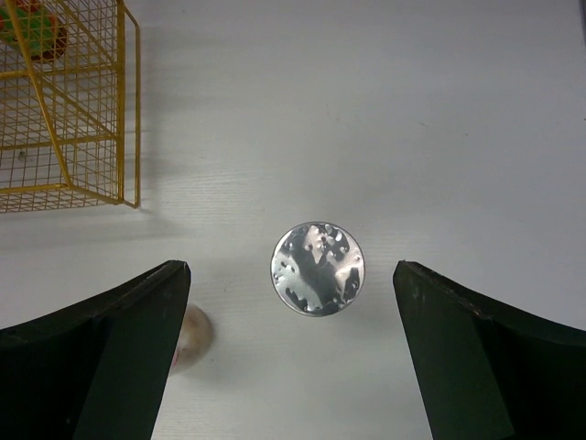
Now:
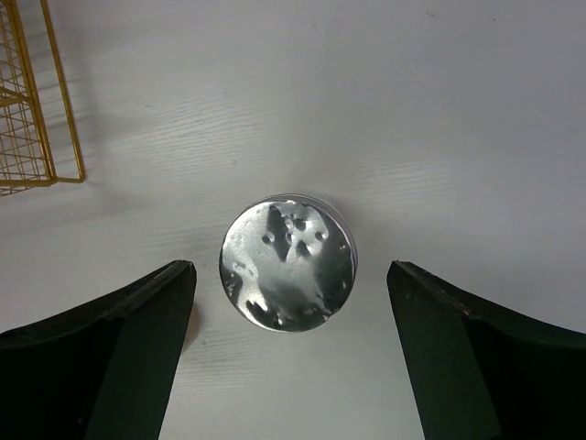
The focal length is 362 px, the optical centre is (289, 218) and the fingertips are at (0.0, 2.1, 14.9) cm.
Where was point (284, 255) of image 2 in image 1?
[317, 259]
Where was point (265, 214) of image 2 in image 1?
[306, 230]
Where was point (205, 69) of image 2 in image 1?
[251, 137]
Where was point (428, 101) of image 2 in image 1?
[418, 183]
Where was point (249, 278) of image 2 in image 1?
[291, 273]
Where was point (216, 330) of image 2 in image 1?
[225, 347]
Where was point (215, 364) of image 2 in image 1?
[221, 380]
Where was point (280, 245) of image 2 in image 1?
[315, 252]
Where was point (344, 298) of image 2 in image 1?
[353, 295]
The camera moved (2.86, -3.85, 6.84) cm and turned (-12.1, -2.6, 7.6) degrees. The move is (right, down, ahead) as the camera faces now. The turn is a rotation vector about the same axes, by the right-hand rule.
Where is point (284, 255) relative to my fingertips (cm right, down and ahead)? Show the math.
In image 1: (317, 259)
Lens distortion: small
Corrected for the turn = (317, 259) rotated by (12.1, 2.6, -7.6) degrees = (334, 177)
Shift in y = 177 − 255 = -78 px
Pixels from centre = 177 − 218 = -41 px
Depth = (focal length × move down − pixels from centre × move ahead) ÷ shift = (362 × (-3.85) − (-41) × 6.84) ÷ (-78) = (-1393.7 − (-280.44)) ÷ (-78) = -1113.26 ÷ (-78) = 14.3 cm
Right of the camera = (x − centre x) × depth ÷ focal length = (284 − 289) × 14.3 ÷ 362 = -0.2 cm
Down from the camera = (y − centre y) × depth ÷ focal length = (255 − 218) × 14.3 ÷ 362 = 1.5 cm
Offset = (right, down, depth) − fingertips = (-0.2, 1.5, 14.3) − (0.0, 2.1, 14.9) = (-0.2, -0.6, -0.6) cm
Between the fingers? yes
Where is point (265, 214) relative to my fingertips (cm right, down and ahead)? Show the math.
In image 1: (306, 230)
Lens distortion: small
Corrected for the turn = (306, 230) rotated by (12.1, 2.6, -7.6) degrees = (319, 149)
Shift in y = 149 − 214 = -65 px
Pixels from centre = 149 − 218 = -69 px
Depth = (focal length × move down − pixels from centre × move ahead) ÷ shift = (362 × (-3.85) − (-69) × 6.84) ÷ (-65) = (-1393.7 − (-471.96)) ÷ (-65) = -921.74 ÷ (-65) = 14.2 cm
Right of the camera = (x − centre x) × depth ÷ focal length = (265 − 289) × 14.2 ÷ 362 = -0.9 cm
Down from the camera = (y − centre y) × depth ÷ focal length = (214 − 218) × 14.2 ÷ 362 = -0.2 cm
Offset = (right, down, depth) − fingertips = (-0.9, -0.2, 14.2) − (0.0, 2.1, 14.9) = (-0.9, -2.3, -0.7) cm
Between the fingers? no
